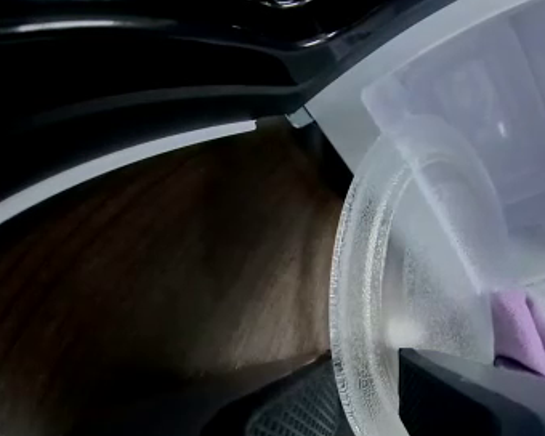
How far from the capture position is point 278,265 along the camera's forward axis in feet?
0.359

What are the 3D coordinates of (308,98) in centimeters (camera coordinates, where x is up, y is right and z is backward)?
(5.9, 1.5, -11.5)

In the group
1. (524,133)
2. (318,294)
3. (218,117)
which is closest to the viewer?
(218,117)

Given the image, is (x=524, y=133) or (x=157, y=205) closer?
(x=157, y=205)

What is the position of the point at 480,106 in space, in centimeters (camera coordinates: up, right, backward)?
(17.5, 28.3, -24.7)

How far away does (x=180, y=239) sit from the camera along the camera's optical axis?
0.087 meters

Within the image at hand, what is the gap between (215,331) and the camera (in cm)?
8.2

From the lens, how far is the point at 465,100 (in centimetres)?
25.7

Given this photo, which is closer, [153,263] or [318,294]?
[153,263]

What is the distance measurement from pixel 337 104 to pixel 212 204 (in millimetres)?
85

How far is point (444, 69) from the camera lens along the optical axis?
0.834 ft

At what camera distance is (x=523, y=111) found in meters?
0.206

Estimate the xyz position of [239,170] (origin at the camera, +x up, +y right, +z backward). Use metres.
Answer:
(0.021, -0.015, -0.114)

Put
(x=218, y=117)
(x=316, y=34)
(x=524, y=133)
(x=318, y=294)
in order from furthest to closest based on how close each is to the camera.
(x=524, y=133), (x=318, y=294), (x=218, y=117), (x=316, y=34)

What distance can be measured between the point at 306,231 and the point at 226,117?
68 millimetres

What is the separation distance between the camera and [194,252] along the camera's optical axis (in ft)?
0.291

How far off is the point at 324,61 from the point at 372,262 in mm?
87

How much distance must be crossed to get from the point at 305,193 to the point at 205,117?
7.3cm

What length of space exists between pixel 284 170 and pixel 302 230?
34 mm

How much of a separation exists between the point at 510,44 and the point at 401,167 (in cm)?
31.2

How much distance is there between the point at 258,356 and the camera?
0.087 metres

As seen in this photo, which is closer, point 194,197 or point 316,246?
point 194,197

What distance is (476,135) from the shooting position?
0.882 feet
